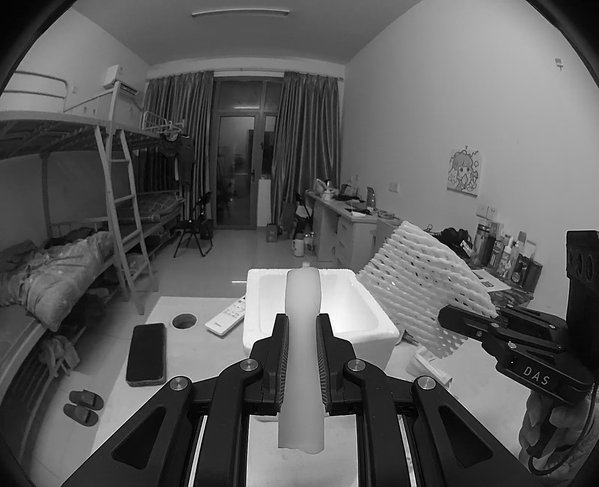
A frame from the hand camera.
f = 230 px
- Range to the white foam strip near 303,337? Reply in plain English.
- Around 115 mm.
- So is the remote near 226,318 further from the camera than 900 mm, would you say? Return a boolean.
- False
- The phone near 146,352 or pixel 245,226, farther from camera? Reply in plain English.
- Pixel 245,226.
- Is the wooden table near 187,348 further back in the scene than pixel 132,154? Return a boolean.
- False
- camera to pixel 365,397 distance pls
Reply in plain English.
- It's roughly 62 mm from the lens.
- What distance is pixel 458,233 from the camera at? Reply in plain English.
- I'd estimate 1131 mm.
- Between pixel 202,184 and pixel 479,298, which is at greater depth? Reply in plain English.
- Pixel 202,184 is further.
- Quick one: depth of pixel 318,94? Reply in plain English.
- Its depth is about 3045 mm.
